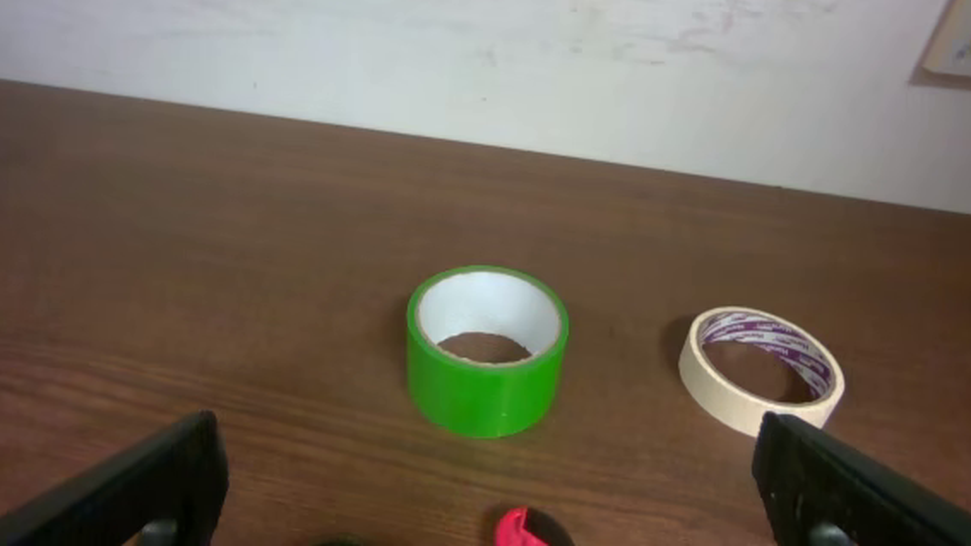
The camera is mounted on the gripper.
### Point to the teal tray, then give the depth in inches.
teal tray not visible

### Work out how far left or right the white tape roll near [757, 370] is from the claw. Give it in inches.
right by 6.7in

